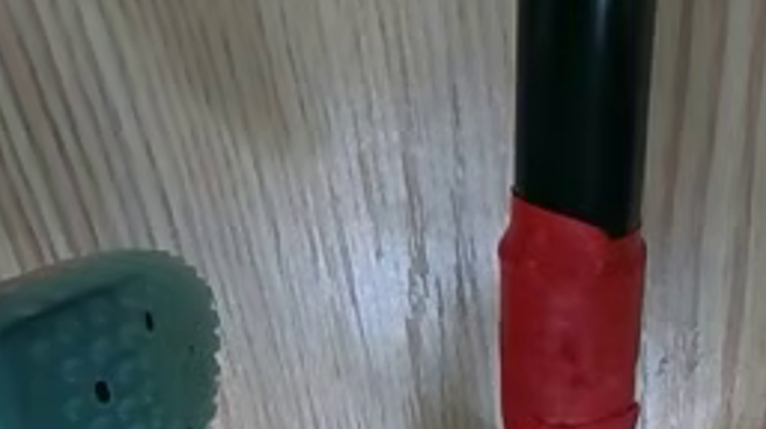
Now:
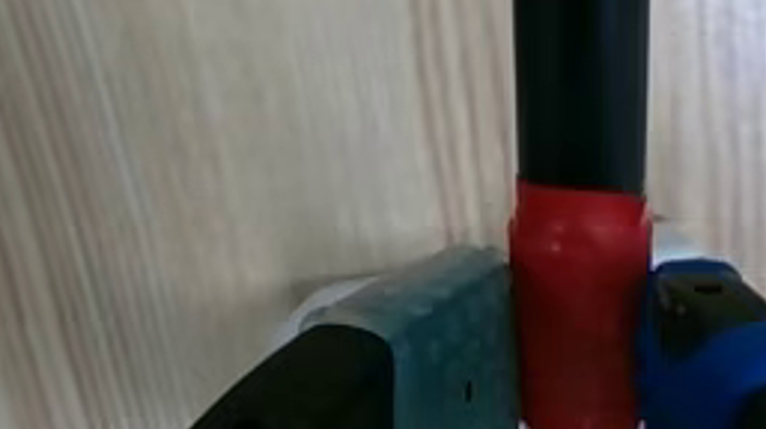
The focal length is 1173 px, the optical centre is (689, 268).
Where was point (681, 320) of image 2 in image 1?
on the gripper
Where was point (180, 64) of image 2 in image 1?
[273, 195]
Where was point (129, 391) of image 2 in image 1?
out of view
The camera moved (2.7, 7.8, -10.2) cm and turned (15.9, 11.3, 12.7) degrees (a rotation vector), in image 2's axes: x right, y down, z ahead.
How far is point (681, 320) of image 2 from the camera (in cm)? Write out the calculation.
Same point in image 1: it moves with the camera, so can't triangulate
Depth ≈ 10.3 cm
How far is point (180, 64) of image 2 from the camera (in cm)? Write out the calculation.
Same point in image 1: (273, 195)
Lens distortion: small
Without the rotation = (273, 195) rotated by (-15.9, -11.3, -12.7) degrees = (1, 668)
Shift in y = 668 - 64 = 604 px
Pixels from centre = 668 - 268 = 400 px
Depth = (focal length · move down - pixels from centre · move ahead) / shift = (1173 · 7.8 - 400 · (-10.2)) / 604 = (9149.4 - (-4080)) / 604 = 13229.4 / 604 = 21.9 cm
